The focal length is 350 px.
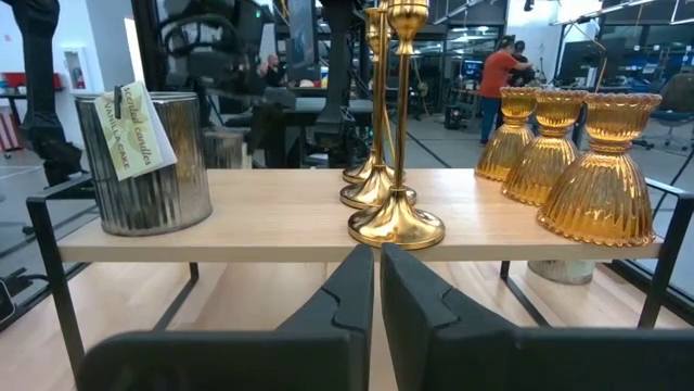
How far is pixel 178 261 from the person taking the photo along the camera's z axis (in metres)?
0.227

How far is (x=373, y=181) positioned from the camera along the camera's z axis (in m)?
0.298

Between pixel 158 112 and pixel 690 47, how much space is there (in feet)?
19.100

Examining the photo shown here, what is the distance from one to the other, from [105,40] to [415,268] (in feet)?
18.639

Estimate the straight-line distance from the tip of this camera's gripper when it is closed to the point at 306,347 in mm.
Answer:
76

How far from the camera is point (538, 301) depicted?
413mm

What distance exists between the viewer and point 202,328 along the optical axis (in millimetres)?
367

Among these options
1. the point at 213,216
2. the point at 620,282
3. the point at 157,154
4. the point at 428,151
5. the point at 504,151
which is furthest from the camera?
the point at 428,151

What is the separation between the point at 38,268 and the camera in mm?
483

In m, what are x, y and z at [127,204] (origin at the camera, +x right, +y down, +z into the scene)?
(-0.145, 0.005, 0.233)

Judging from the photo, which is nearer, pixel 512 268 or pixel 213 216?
pixel 213 216

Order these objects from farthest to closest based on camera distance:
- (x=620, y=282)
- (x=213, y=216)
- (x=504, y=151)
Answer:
(x=620, y=282) > (x=504, y=151) > (x=213, y=216)

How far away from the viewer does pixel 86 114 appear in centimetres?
21.9

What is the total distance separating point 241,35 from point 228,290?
0.334 meters

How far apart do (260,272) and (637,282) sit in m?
0.483

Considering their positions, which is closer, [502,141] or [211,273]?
[502,141]

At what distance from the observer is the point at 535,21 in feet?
13.233

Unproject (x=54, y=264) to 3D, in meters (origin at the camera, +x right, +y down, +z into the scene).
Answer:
(-0.187, 0.044, 0.225)

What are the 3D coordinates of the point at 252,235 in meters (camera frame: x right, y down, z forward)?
(-0.063, 0.026, 0.243)

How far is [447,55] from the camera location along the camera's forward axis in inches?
185.03

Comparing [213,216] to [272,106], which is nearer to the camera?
[213,216]

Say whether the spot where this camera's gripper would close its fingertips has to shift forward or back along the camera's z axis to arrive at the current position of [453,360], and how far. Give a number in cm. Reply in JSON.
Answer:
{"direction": "back", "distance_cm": 5.4}

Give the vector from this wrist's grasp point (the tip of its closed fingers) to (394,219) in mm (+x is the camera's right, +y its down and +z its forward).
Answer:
(22, -3, 121)

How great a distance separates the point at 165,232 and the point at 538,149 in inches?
12.04

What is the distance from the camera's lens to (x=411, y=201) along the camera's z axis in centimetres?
29.1

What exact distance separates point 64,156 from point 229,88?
47.7 cm

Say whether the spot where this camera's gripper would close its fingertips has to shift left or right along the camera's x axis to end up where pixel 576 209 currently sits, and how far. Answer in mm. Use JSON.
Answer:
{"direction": "right", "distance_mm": 149}
